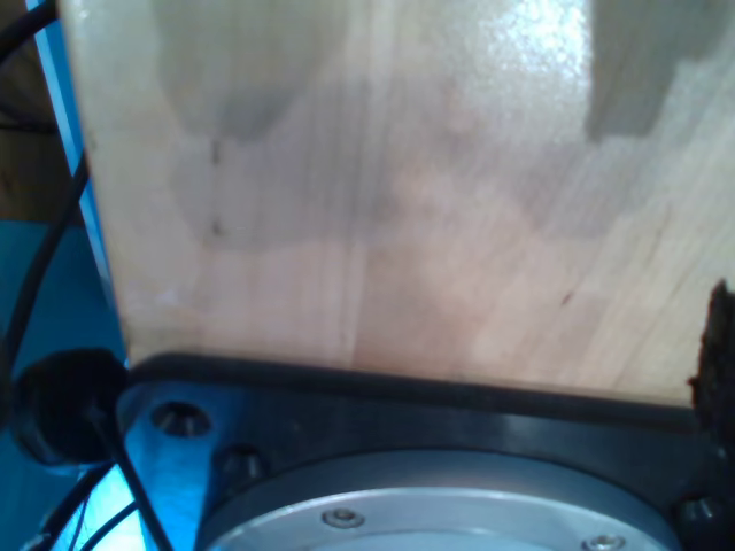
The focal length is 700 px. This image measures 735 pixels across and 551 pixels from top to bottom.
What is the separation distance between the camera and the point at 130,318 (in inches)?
5.05

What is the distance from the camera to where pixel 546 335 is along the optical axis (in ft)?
0.418

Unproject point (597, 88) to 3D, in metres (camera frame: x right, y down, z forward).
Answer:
(0.031, -0.026, 0.095)

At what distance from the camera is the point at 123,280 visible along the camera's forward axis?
12.2 cm

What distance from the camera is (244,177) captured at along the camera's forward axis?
10.6 cm

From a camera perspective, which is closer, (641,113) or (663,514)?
(641,113)

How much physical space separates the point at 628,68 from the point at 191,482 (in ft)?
0.394

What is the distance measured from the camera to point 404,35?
0.090 meters

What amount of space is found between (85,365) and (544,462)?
3.71 inches

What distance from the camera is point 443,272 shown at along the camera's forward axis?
0.387 feet

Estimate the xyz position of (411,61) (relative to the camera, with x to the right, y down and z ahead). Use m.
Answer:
(0.006, -0.029, 0.093)

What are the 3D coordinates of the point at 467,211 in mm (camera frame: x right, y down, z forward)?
(16, -11, 109)

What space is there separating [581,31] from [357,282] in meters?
0.053

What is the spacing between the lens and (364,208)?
0.109 m

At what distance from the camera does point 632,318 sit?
0.406 ft

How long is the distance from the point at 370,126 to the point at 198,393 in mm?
64

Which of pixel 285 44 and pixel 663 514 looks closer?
pixel 285 44

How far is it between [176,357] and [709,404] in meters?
0.100

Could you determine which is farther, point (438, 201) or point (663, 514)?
point (663, 514)

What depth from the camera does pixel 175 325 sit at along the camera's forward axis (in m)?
0.129

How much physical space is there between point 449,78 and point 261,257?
43 mm
